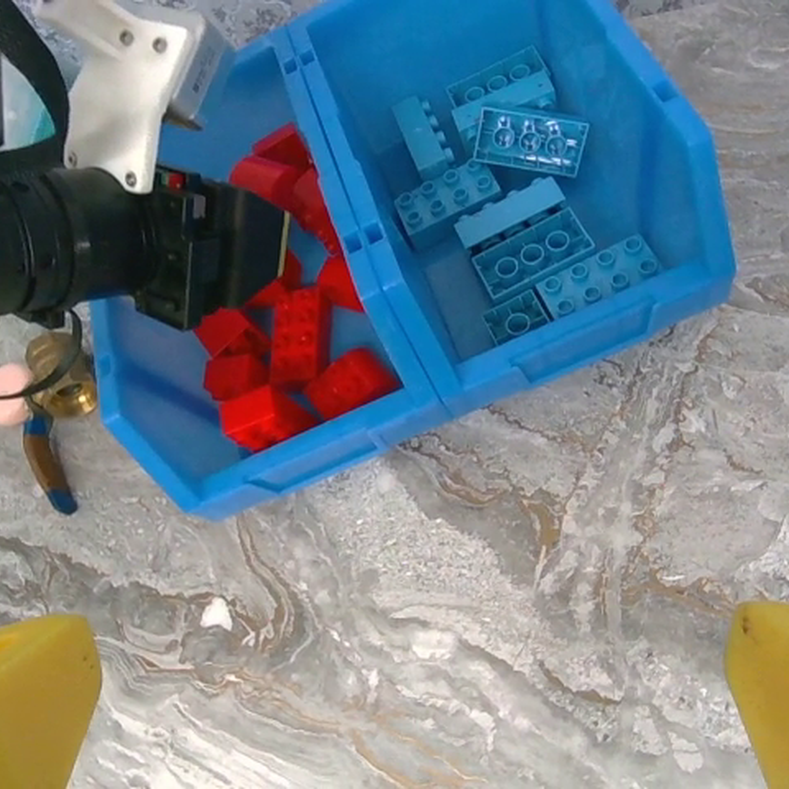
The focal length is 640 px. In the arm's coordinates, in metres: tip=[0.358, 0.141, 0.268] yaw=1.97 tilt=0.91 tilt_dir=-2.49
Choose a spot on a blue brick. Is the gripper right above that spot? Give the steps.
Blue brick: pixel (627, 263)
Where the gripper would land: (574, 671)
Error right in the picture ≈ 0.057 m
Error up in the picture ≈ 0.204 m
Picture right, in the arm's axes = (cos(yaw), sin(yaw)) = (cos(1.97), sin(1.97)) = (-0.389, 0.921)
Picture up, in the arm's axes = (-sin(yaw), cos(yaw)) = (-0.921, -0.389)
Move = error right · picture right + error up · picture up = 0.057 · (-0.389, 0.921) + 0.204 · (-0.921, -0.389) = (-0.210, -0.027) m
Target = tip + move = (0.358, 0.141) + (-0.210, -0.027) = (0.148, 0.114) m
Distance to move = √((-0.210)² + (-0.027)²) = 0.212 m
Lined up (within 0.02 m)? 0.212 ≥ 0.02, so no
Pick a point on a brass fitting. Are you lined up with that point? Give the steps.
Brass fitting: pixel (71, 398)
Where the gripper would land: (574, 671)
Error right in the picture ≈ -0.324 m
Error up in the picture ≈ 0.186 m
Picture right, in the arm's axes = (cos(yaw), sin(yaw)) = (cos(1.97), sin(1.97)) = (-0.389, 0.921)
Picture up, in the arm's axes = (-sin(yaw), cos(yaw)) = (-0.921, -0.389)
Move = error right · picture right + error up · picture up = -0.324 · (-0.389, 0.921) + 0.186 · (-0.921, -0.389) = (-0.045, -0.371) m
Target = tip + move = (0.358, 0.141) + (-0.045, -0.371) = (0.313, -0.230) m
Distance to move = √((-0.045)² + (-0.371)²) = 0.374 m
Lined up (within 0.02 m)? 0.374 ≥ 0.02, so no
